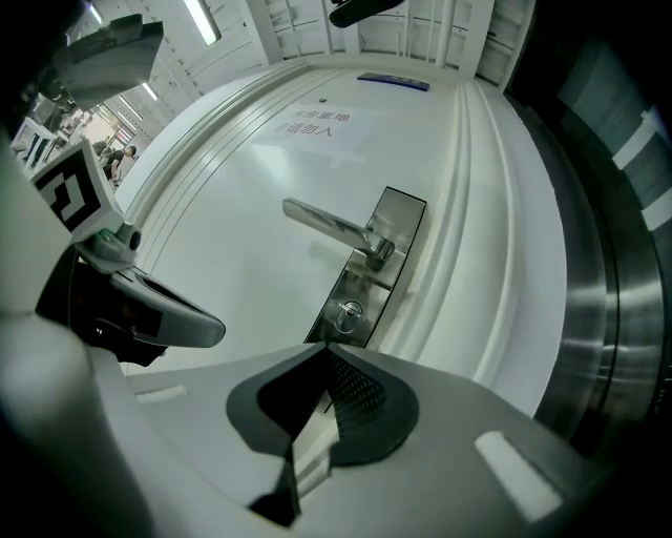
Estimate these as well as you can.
1. If I'm looking through this camera, how far away is the surface at column 245, row 340 (millimetres)?
About 204mm.
2. Which of the surface at column 234, row 357 and the surface at column 441, row 307 is at the front, depth-wise?
The surface at column 441, row 307.
3. Tell me the distance from the viewpoint to the surface at column 417, row 325. In millimetres, please.
About 153mm.
4. How much distance separates the camera from the surface at column 457, row 240 (millimetres)?
About 165mm.
5. So how far away from us is the surface at column 251, row 321 in this picture (millimetres)?
About 211mm.
6. What's the camera depth reading for the surface at column 281, row 122 (millimetres)?
About 348mm.
